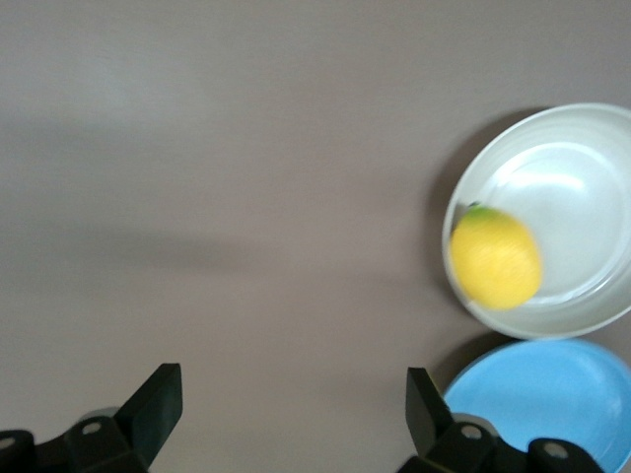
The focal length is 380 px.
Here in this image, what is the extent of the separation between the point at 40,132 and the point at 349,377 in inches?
13.66

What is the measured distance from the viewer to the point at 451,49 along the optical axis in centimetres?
29.7

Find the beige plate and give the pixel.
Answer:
(577, 168)

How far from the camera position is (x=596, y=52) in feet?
0.98

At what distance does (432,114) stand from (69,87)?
29.3cm

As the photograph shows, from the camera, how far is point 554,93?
30.5cm

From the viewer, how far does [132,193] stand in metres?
0.33

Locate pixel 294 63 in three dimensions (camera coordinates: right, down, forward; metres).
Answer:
(-0.019, -0.140, 0.300)

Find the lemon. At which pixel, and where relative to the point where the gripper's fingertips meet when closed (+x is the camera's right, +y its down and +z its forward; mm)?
[496, 259], offset (141, -48, 116)

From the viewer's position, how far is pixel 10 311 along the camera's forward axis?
0.35 m

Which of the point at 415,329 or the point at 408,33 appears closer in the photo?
the point at 408,33

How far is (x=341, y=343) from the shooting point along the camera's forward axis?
1.187ft

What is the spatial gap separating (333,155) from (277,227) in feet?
0.26

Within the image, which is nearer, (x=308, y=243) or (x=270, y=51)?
(x=270, y=51)

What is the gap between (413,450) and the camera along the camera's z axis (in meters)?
0.39

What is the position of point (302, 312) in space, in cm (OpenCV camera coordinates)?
(-1.5, 6.7, 35.4)

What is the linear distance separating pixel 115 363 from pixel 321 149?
28.3 cm

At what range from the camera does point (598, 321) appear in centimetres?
32.9

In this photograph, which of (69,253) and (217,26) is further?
(69,253)
